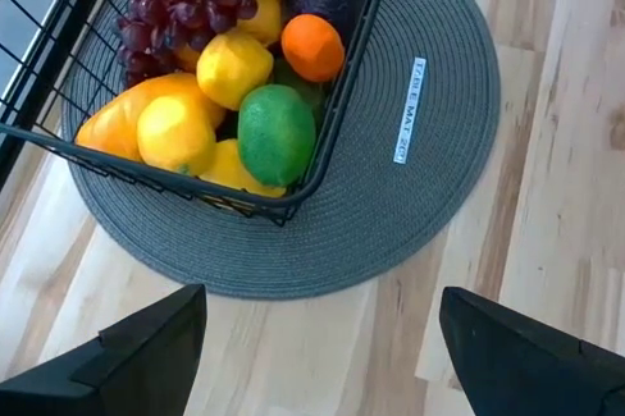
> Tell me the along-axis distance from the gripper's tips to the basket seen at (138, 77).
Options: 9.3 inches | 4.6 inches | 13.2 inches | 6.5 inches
9.3 inches
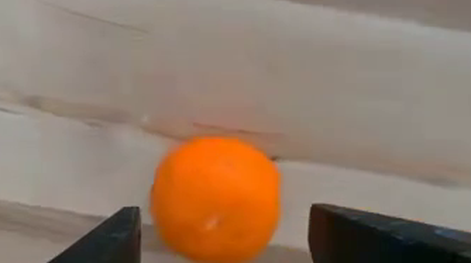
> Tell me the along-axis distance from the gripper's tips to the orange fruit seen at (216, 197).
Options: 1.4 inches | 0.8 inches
1.4 inches
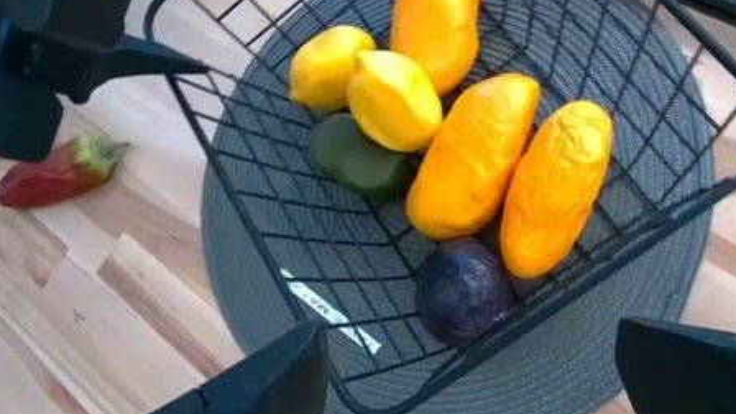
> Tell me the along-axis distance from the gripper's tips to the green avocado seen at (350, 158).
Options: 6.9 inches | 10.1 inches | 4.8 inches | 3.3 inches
10.1 inches
